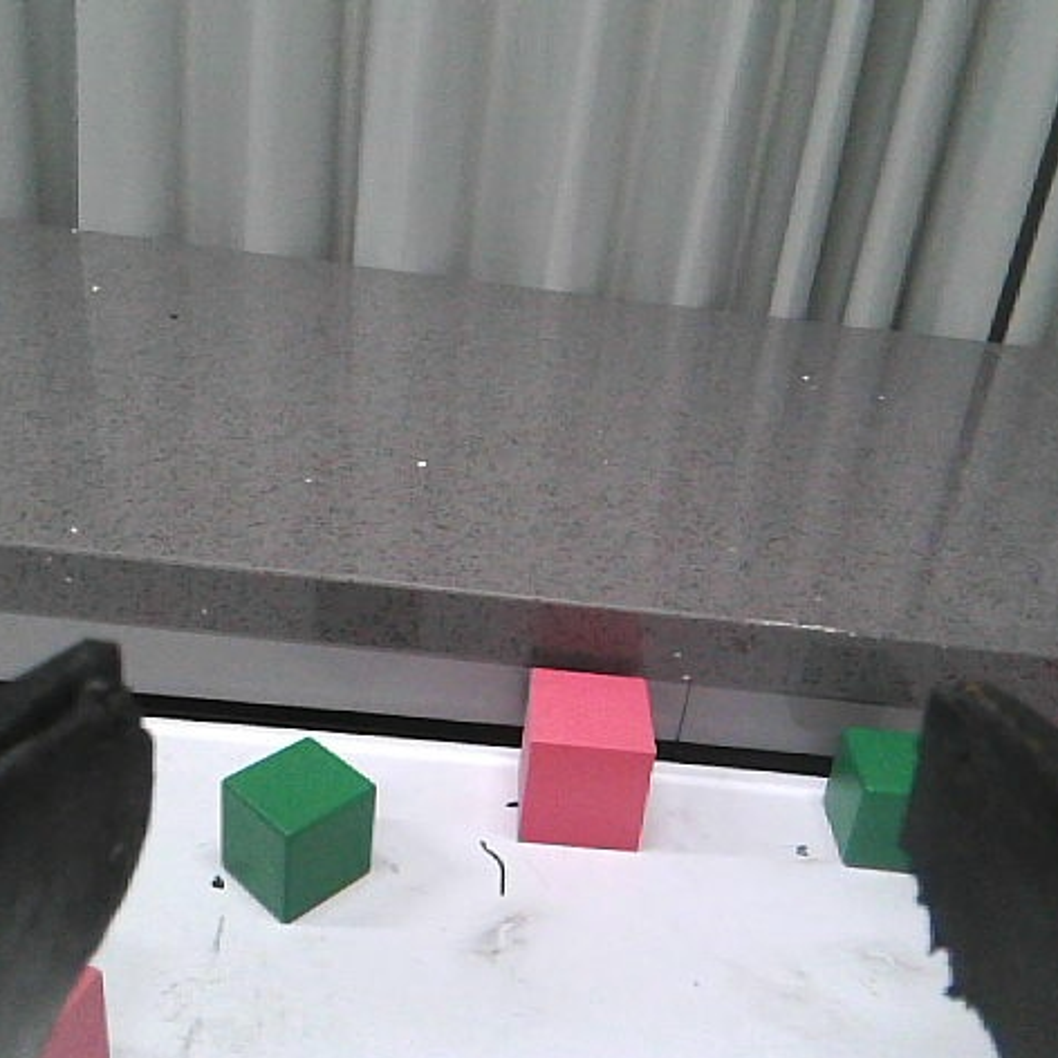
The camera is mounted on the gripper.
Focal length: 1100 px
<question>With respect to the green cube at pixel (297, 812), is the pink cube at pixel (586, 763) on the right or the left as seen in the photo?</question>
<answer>Right</answer>
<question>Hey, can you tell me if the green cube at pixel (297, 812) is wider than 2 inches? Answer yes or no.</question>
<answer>Yes</answer>
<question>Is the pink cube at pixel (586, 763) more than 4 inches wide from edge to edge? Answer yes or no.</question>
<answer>No</answer>
